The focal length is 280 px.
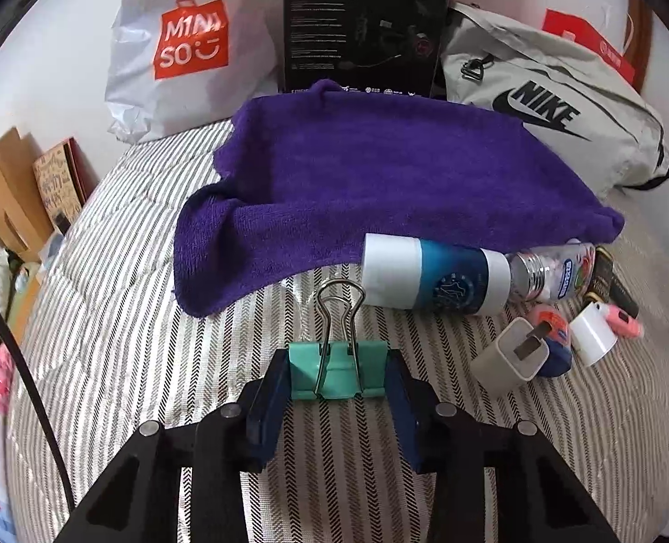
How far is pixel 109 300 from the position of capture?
142 millimetres

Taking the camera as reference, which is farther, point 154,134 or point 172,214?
point 154,134

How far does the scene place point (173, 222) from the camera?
18.6 centimetres

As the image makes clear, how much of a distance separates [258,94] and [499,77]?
327 millimetres

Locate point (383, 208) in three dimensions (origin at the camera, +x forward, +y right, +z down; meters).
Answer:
(0.139, 0.025, -0.032)

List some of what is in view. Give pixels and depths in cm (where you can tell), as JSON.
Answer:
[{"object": "Miniso shopping bag", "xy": [181, 56]}, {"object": "striped quilt", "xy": [112, 289], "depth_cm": 14.8}]

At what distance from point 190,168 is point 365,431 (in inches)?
10.25

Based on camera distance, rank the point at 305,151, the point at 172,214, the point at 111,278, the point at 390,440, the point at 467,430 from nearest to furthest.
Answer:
the point at 467,430
the point at 390,440
the point at 111,278
the point at 172,214
the point at 305,151

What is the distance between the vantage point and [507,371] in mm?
99

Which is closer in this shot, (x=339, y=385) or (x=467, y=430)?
(x=467, y=430)

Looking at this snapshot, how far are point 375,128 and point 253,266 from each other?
214mm

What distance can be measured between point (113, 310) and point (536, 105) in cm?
48.5

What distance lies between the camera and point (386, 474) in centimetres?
9.3

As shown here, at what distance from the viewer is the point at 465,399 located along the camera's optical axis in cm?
11.3

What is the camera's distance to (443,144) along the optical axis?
26.0 centimetres

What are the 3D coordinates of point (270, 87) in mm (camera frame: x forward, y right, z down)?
(313, -86, -251)

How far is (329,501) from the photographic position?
0.086 meters

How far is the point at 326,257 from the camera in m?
0.153
